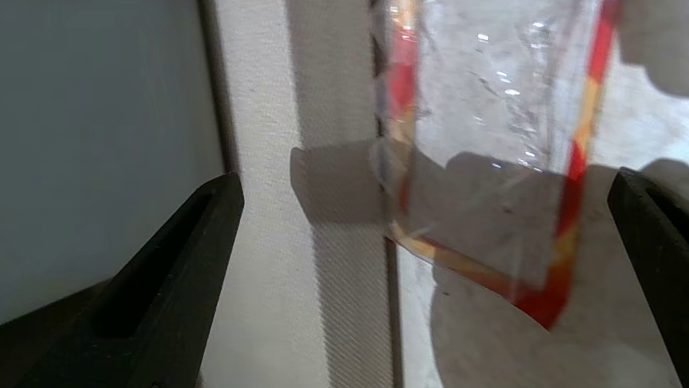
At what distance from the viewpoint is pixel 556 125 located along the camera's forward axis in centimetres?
10.9

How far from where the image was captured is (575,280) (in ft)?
0.383

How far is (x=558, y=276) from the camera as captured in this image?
0.119 metres

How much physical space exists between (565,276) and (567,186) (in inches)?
0.91

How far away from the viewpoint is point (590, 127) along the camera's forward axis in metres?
0.105

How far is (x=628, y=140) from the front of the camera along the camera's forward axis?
10.0 centimetres

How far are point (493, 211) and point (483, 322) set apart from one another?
0.035 m

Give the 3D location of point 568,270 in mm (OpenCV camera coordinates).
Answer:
(54, 18, 117)

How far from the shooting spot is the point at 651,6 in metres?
0.089

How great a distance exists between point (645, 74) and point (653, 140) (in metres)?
0.013

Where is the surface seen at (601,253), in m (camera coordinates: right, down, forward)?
(0.060, 0.014, 0.111)

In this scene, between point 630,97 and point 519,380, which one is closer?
point 630,97

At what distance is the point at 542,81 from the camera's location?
4.29 inches

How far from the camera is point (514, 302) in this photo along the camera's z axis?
13.0 cm

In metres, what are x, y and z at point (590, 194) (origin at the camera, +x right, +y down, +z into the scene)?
(0.056, 0.000, 0.111)

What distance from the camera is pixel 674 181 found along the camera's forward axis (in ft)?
0.311

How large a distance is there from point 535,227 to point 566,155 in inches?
0.79

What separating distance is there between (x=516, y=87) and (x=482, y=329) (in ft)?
0.228

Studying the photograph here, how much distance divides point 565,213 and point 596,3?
4.6 centimetres
